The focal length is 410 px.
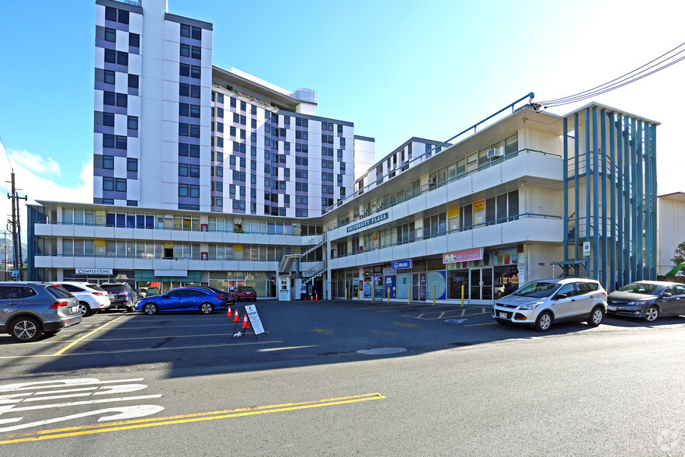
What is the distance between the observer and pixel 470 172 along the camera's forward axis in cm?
2277

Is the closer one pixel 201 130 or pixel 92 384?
pixel 92 384

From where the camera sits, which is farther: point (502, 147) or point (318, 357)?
point (502, 147)

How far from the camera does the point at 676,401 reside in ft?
17.4

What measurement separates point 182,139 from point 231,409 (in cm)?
5002

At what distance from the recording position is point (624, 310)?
50.2 ft

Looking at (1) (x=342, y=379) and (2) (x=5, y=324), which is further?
(2) (x=5, y=324)

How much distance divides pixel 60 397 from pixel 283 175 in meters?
57.4

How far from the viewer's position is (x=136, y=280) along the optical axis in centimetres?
4341

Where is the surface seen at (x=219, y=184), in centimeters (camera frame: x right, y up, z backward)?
(-1647, 587, -5538)

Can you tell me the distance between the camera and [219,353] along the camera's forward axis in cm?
988

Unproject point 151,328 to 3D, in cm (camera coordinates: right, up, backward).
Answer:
(-692, -361, -1496)

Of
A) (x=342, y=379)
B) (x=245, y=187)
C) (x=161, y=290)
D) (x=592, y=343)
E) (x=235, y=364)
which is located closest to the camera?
(x=342, y=379)

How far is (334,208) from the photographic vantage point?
143 feet

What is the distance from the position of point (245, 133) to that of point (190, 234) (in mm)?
19956

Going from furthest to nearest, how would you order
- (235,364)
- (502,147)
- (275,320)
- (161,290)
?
1. (161,290)
2. (502,147)
3. (275,320)
4. (235,364)

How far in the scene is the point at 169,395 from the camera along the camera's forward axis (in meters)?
6.10

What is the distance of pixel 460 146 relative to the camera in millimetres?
23797

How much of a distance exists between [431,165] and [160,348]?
21133mm

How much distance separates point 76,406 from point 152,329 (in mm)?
9760

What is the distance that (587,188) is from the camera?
61.1 feet

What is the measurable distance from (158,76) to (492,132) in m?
43.2

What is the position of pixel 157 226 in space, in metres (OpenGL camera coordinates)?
(-20.18, 0.21, -45.09)
